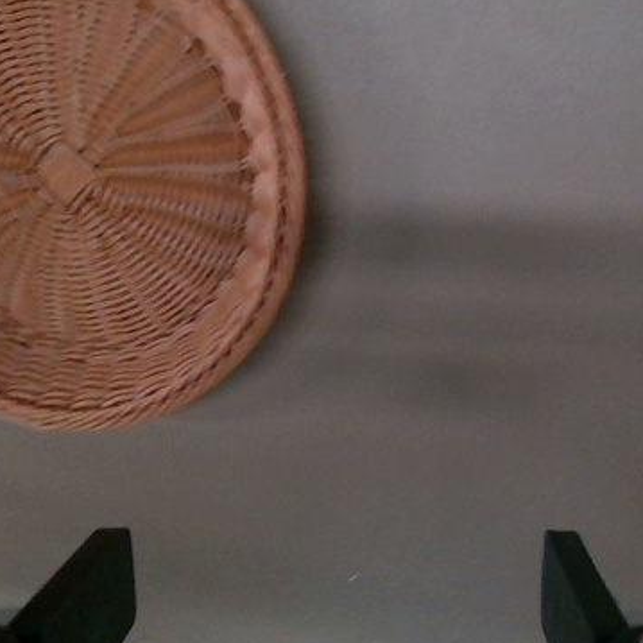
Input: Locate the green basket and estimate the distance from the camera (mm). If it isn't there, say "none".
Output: none
